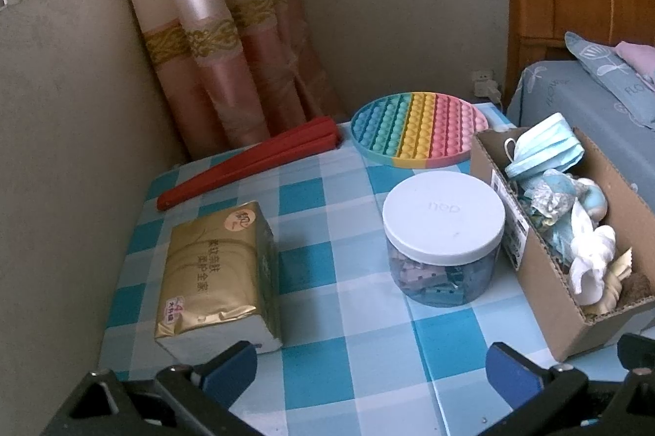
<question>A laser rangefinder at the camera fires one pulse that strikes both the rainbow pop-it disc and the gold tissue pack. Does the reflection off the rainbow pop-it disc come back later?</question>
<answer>yes</answer>
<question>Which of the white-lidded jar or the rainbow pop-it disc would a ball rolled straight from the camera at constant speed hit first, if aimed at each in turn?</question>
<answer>the white-lidded jar</answer>
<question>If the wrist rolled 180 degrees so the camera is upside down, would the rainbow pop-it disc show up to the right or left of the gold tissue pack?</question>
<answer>left</answer>
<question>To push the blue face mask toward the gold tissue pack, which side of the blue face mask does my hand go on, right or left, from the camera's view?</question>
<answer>right</answer>
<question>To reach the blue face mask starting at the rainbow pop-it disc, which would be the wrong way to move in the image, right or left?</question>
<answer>left</answer>
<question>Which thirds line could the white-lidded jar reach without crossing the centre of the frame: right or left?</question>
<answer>right</answer>
